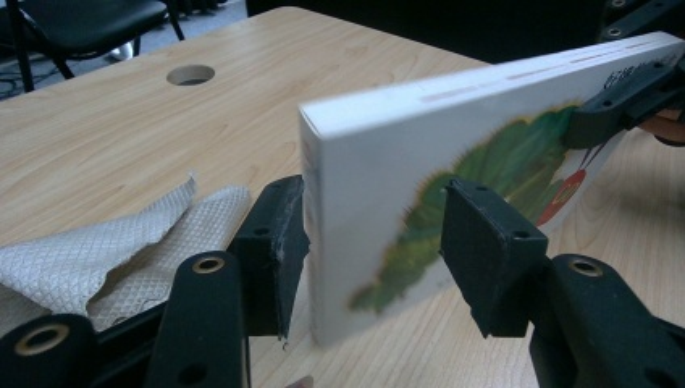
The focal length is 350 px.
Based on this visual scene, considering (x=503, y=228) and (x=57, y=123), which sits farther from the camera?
(x=57, y=123)

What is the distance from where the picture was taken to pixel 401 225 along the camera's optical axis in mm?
141

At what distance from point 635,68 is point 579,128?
0.04 meters

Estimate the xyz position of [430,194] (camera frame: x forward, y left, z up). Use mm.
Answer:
(135, -34, 0)

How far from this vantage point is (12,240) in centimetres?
21.3

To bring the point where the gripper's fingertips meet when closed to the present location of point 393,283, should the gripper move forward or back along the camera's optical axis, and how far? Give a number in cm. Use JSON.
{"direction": "forward", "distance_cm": 5.4}

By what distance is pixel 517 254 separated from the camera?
0.233 ft

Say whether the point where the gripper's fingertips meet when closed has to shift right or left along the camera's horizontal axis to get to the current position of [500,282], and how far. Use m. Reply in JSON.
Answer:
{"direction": "right", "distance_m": 0.023}

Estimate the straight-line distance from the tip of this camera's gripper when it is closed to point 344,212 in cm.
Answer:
1.1

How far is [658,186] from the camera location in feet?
0.90

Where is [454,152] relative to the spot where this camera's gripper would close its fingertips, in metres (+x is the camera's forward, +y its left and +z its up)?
(0.002, -0.027, 0.021)

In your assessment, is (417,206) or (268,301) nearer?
(268,301)

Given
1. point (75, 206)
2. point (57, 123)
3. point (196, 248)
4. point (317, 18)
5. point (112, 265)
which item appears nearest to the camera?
point (112, 265)

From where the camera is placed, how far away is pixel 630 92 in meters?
0.14

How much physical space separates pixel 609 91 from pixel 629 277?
13.0cm

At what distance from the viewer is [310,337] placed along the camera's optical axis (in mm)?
179

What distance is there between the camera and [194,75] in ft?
1.28

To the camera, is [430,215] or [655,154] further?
[655,154]

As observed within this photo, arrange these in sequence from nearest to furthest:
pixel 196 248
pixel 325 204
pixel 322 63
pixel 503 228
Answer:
pixel 503 228
pixel 325 204
pixel 196 248
pixel 322 63

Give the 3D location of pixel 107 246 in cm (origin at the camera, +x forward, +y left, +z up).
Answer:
(14.9, 10.0, -2.2)

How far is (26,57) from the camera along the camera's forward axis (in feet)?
2.79

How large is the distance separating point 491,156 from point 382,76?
0.28m

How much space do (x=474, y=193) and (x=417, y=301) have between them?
0.391 ft

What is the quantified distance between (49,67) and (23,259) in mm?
1939

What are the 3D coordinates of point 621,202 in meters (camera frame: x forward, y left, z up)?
(0.260, -0.208, -0.006)

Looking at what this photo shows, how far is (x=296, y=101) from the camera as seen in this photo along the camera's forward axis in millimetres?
344

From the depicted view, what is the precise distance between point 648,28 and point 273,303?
215mm
